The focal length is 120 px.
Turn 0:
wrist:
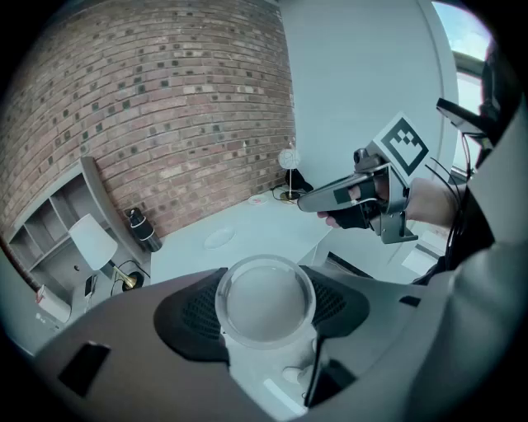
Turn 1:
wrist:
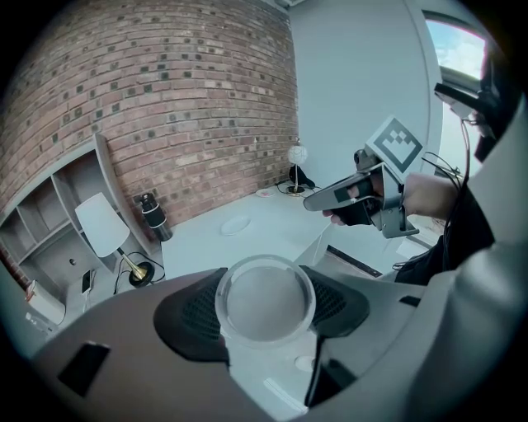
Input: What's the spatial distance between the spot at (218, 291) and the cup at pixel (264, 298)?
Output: 3.3 cm
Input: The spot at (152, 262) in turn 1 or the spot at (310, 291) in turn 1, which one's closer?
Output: the spot at (310, 291) in turn 1
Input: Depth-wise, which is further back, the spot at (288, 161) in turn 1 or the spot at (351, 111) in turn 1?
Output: the spot at (288, 161) in turn 1
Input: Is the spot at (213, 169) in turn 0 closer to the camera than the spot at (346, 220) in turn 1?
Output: no
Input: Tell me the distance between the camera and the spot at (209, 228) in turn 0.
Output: 68.9 cm
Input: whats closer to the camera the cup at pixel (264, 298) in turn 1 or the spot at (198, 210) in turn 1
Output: the cup at pixel (264, 298) in turn 1
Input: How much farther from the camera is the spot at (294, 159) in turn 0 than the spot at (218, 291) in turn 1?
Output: 57.1 cm
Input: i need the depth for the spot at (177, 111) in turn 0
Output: 45.8 cm
